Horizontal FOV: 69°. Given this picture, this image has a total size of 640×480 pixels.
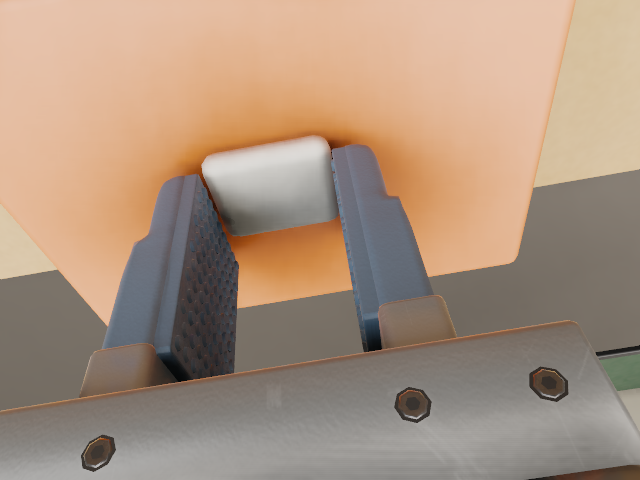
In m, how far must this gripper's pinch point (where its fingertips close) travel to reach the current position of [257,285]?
0.041

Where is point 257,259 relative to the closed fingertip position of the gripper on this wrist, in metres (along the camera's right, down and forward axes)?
(-0.009, 0.014, 0.022)

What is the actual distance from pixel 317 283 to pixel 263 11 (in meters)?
0.093

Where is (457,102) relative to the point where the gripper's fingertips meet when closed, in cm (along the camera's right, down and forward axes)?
(4.6, -2.8, -1.3)

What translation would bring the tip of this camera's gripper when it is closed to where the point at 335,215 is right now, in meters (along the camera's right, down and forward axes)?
(0.016, 0.000, 0.001)

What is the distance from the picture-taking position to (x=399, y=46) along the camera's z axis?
106mm

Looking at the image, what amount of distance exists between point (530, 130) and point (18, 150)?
0.439 ft

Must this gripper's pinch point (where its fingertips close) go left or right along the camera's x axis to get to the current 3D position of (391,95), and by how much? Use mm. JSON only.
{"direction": "right", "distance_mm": 29}

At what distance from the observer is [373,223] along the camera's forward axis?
94 mm

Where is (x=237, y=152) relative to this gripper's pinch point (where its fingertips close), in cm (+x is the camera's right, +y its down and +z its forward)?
(-1.0, -1.5, -1.3)

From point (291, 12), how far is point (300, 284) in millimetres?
92

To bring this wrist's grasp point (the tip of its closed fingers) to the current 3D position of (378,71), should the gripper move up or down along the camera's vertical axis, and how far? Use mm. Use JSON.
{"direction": "up", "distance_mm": 33}

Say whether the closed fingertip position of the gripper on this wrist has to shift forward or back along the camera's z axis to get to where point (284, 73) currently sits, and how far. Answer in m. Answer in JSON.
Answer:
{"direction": "back", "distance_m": 0.023}

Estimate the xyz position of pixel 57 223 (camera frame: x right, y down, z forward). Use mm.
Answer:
(-76, -5, 134)

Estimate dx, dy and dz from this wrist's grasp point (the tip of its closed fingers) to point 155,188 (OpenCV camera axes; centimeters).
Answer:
(-3.5, -0.7, -0.2)

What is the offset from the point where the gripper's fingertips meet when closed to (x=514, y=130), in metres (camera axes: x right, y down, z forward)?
(0.064, -0.022, -0.006)

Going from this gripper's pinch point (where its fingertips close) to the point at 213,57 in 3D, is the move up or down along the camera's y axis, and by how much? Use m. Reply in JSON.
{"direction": "up", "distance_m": 0.034}

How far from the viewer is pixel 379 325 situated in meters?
0.081

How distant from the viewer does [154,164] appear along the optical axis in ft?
0.403

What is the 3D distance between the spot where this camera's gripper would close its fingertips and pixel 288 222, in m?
0.003
